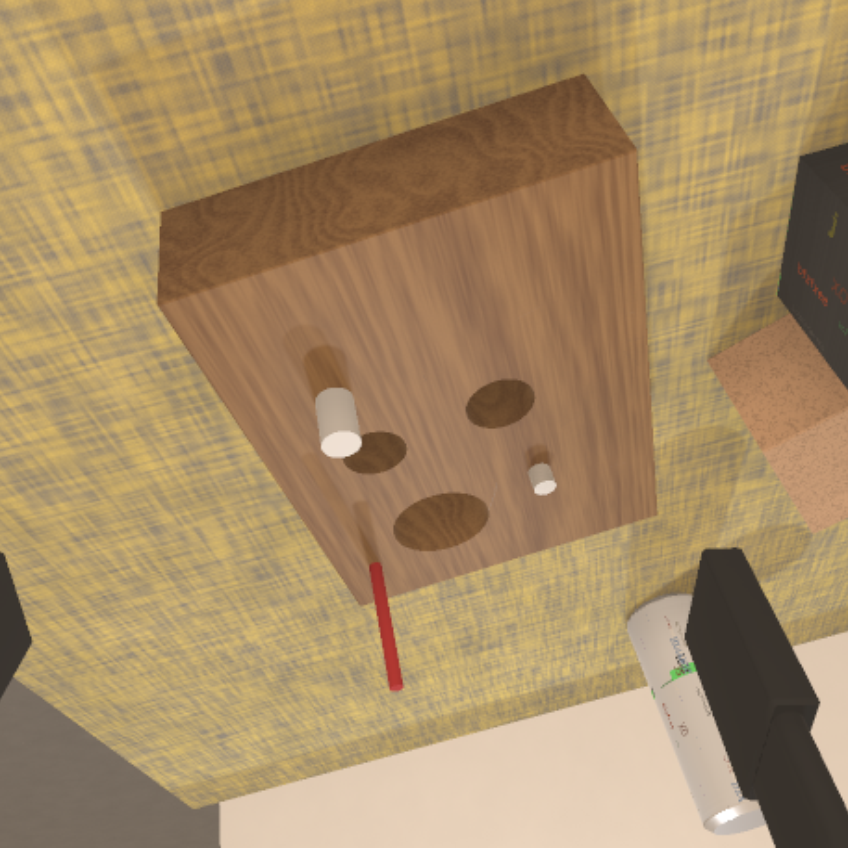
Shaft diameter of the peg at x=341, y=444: 1.3 cm
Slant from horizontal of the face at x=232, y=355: 0 degrees
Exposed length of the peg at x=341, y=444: 1.9 cm
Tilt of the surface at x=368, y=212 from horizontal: 90 degrees
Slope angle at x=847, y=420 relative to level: 2 degrees
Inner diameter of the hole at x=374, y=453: 2.4 cm
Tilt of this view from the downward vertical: 49 degrees
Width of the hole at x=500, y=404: 2.6 cm
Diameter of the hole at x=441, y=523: 4.1 cm
